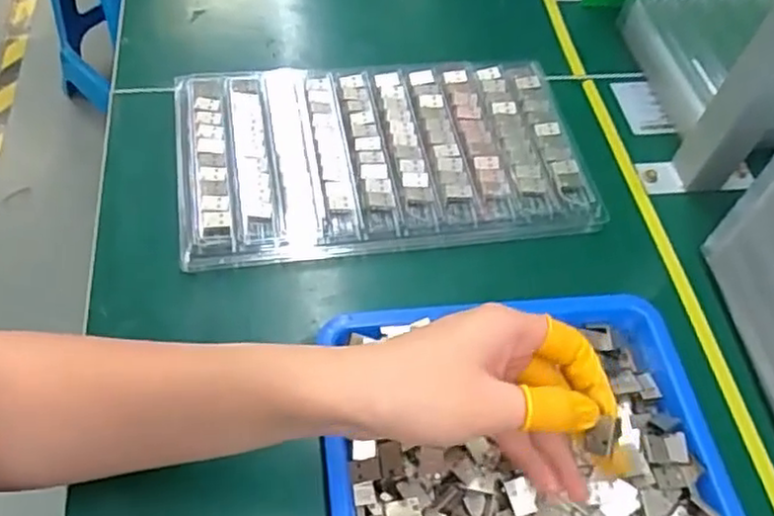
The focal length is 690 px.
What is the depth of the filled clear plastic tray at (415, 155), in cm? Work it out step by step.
Edges: (176, 171), (571, 136)
Real size: about 29.2 cm
Size in the image = sqrt((571 - 176)^2 + (171 - 136)^2) = 397 px
Depth = focal length * real size / size in the image = 690 * 29.2 / 397 = 50.8 cm
